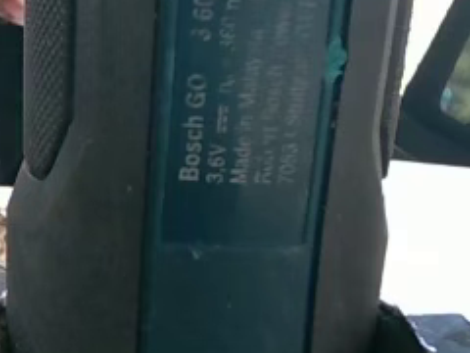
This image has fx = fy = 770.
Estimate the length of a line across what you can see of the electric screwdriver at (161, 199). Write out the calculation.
Actual size ≈ 3.4 cm
Opposite edges: (15, 193), (383, 209)
Size in pixels = √((383 − 15)² + (209 − 193)²) = 368 px
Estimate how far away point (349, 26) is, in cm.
6.2
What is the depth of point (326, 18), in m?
0.061
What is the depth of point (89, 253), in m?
0.066
